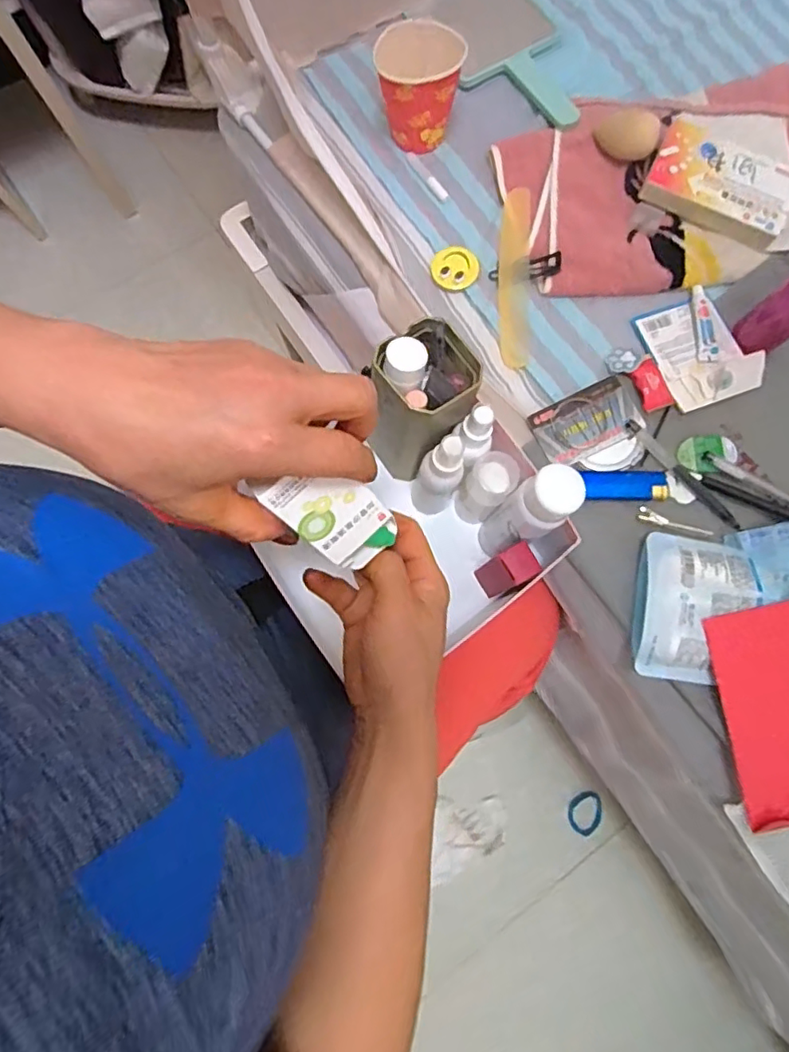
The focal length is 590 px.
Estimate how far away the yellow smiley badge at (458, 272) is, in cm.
53.0
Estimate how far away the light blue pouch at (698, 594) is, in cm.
44.5
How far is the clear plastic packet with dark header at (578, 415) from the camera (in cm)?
49.3
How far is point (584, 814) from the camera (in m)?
0.85
